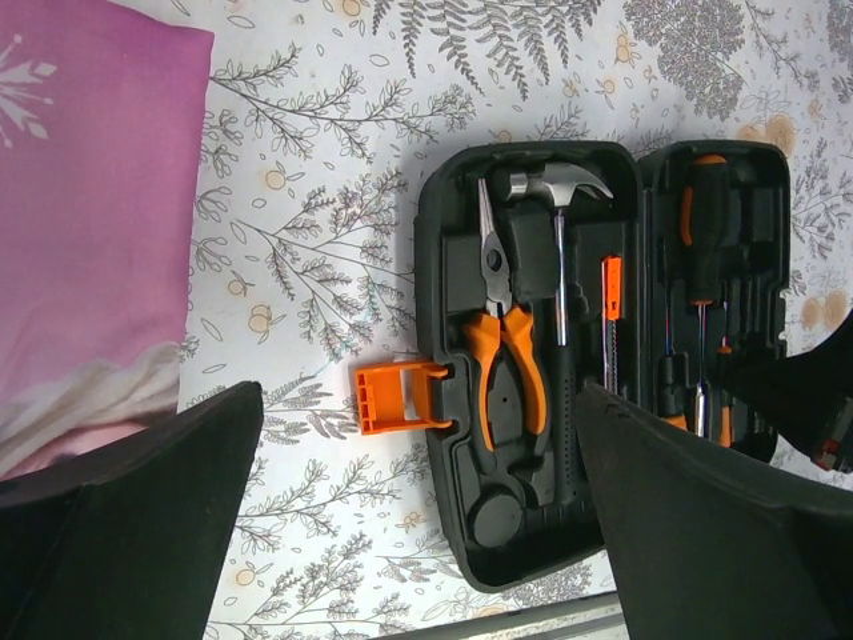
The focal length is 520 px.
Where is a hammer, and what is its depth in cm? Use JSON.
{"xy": [557, 180], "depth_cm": 29.0}
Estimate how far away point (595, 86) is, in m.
0.325
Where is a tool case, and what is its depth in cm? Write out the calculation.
Pixel: (511, 532)
Opposite edges: (573, 142), (573, 562)
Size in pixels = 562 - 142 = 420 px
Physical size: about 25.4 cm
Distance = focal length * physical size / size in pixels = 520 * 25.4 / 420 = 31.4 cm
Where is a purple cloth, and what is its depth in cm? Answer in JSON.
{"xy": [104, 83], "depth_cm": 18.0}
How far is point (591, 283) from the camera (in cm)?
31.0
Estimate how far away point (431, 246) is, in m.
0.251
